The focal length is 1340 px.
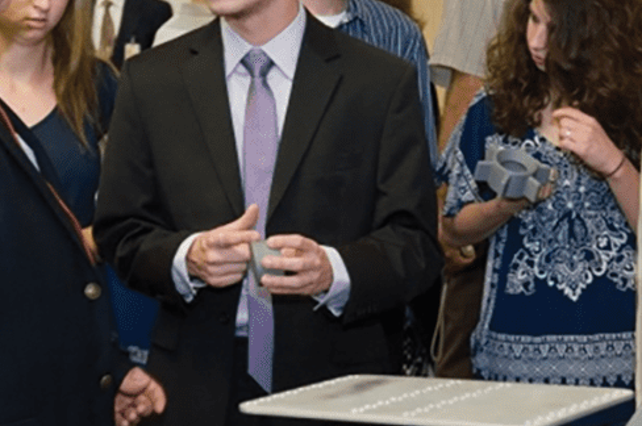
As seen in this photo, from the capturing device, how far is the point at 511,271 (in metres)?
2.40

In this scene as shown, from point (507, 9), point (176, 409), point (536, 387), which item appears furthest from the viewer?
point (507, 9)

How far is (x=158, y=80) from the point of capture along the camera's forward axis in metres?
2.21

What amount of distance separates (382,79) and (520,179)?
0.57 meters

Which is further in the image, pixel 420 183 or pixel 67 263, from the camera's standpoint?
pixel 420 183

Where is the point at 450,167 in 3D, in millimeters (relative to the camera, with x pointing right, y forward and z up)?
(253, 2635, 89)

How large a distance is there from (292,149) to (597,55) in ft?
2.18

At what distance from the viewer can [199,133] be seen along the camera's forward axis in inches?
84.8

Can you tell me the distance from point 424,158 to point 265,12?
0.36m

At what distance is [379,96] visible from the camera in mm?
2188

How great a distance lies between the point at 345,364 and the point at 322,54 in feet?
1.66

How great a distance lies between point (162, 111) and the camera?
2.18 m

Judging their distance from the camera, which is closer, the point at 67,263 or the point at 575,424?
the point at 67,263

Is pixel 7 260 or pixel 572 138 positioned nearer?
pixel 7 260

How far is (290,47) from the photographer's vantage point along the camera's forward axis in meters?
2.22

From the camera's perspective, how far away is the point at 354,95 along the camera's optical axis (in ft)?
7.13

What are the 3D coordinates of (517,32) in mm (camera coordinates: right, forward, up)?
(377, 2591, 348)

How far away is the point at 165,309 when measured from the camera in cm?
217

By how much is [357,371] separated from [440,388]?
0.78 m

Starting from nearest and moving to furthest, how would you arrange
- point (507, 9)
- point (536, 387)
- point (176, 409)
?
point (536, 387), point (176, 409), point (507, 9)

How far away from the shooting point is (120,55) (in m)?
6.27

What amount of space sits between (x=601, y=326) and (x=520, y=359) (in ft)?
0.49

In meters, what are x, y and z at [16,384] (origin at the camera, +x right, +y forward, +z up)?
(-0.35, 1.53, -0.20)
